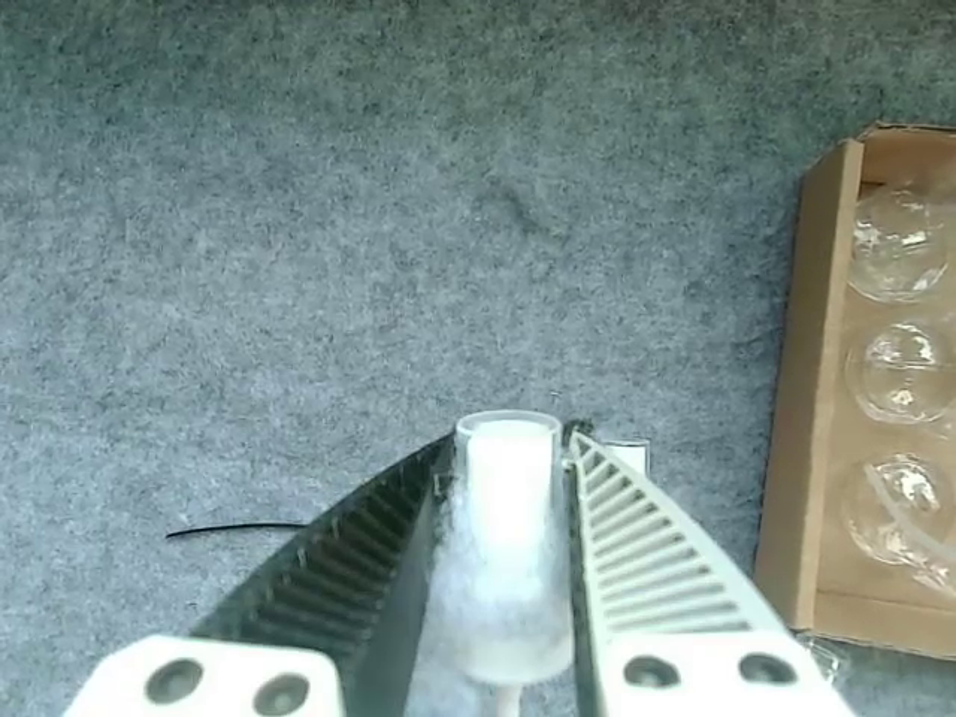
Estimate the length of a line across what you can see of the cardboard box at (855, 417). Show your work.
Physical size ≈ 15.3 cm
Edge pixels: (855, 138), (855, 643)
Size in the image = 643 − 138 = 505 px
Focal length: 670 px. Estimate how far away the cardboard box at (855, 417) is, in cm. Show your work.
Distance = focal length × physical size / size in the image = 670 × 15.3 / 505 = 20.3 cm
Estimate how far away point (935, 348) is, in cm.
23.7
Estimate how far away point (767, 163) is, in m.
0.243
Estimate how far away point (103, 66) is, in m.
0.266
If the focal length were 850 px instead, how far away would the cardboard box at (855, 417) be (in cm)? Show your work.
Distance = focal length × physical size / size in the image = 850 × 15.3 / 505 = 25.8 cm
